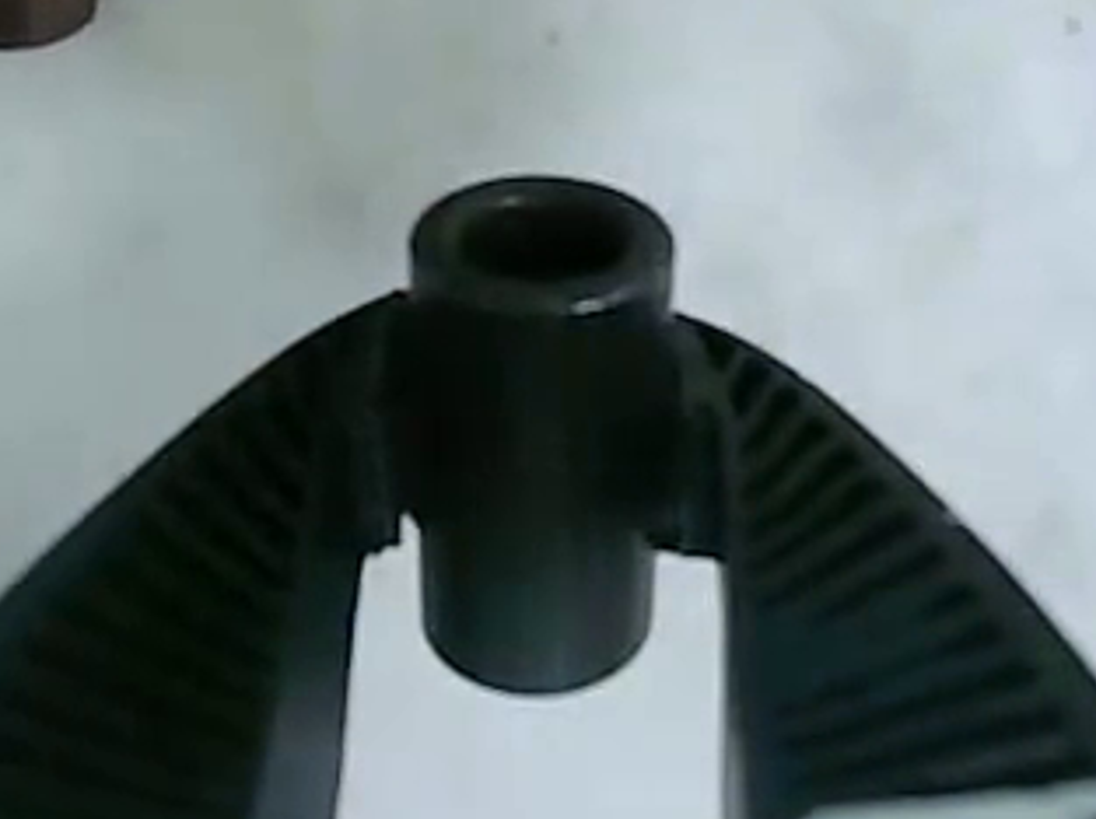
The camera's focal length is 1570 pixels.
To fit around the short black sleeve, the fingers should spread 1.0 inches.
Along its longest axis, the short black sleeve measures 1.6 inches.
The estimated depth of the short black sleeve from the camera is 4.8 inches.
